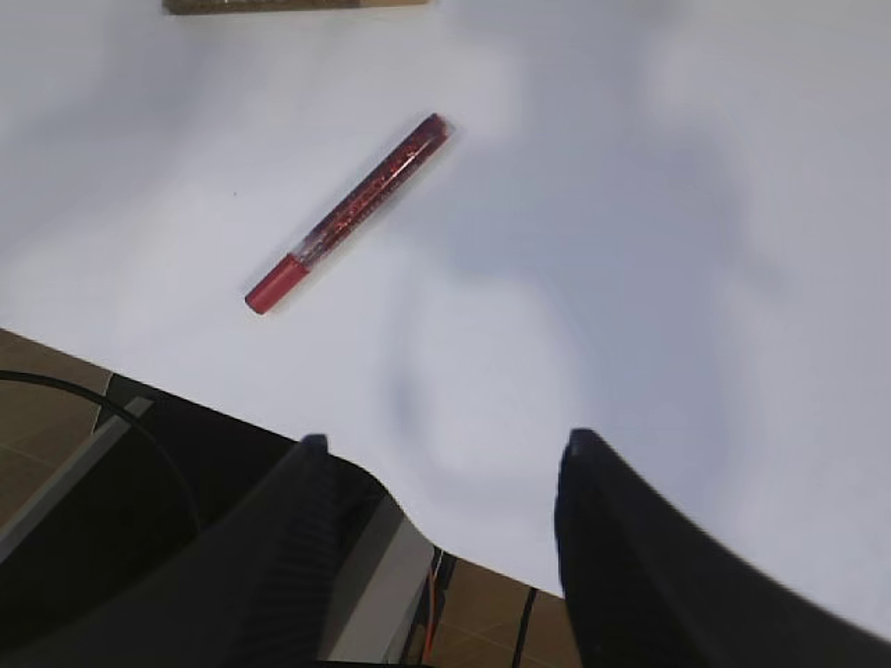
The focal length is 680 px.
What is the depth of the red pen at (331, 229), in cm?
32.9
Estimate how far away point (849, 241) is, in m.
0.325
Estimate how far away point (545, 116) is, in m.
0.334
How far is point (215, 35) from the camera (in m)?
0.344
